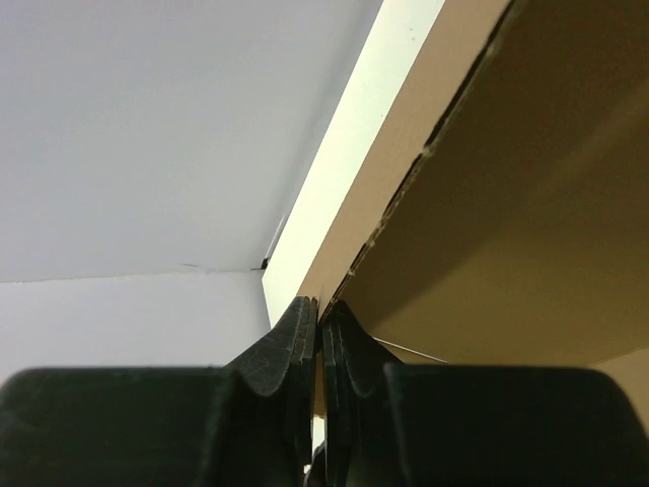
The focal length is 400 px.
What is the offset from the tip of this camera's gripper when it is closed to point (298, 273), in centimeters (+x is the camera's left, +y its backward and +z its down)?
(4.1, -58.2, 3.8)

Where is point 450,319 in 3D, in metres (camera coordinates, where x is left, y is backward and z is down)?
(-0.061, -0.191, 0.037)

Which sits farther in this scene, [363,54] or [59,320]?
[59,320]

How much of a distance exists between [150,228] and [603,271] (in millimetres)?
747

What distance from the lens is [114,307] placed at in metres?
0.836

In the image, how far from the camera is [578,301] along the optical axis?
0.182 m

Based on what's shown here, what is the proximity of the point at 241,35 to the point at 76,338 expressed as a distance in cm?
65.6

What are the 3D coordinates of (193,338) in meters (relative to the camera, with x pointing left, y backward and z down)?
(0.279, -0.860, 0.208)

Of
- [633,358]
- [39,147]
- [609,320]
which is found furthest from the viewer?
[39,147]

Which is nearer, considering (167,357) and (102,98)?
(102,98)

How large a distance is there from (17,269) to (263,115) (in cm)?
57.1

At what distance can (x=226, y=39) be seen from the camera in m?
0.493

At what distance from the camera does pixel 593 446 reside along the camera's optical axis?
28mm

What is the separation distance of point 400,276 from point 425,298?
22 mm

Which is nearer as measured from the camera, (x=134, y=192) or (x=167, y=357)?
(x=134, y=192)

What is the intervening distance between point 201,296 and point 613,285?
33.71 inches

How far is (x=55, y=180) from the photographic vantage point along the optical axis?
1.977 feet

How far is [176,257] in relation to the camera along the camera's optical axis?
0.866 meters

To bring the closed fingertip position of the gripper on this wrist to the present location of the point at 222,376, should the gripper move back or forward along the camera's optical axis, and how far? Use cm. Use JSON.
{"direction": "back", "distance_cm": 11.7}

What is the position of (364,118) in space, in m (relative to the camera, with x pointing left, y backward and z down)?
(-0.054, -0.510, -0.158)

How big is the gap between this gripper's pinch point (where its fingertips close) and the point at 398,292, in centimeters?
4.3

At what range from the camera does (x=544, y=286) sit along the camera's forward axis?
0.173 meters

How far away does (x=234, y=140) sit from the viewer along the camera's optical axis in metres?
0.634

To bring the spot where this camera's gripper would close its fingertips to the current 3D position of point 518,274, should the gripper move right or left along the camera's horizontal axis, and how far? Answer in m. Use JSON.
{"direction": "right", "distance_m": 0.086}

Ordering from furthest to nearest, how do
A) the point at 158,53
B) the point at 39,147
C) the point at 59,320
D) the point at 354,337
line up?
the point at 59,320, the point at 39,147, the point at 158,53, the point at 354,337

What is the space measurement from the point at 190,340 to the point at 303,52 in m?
0.622

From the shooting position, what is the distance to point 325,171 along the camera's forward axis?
0.622 metres
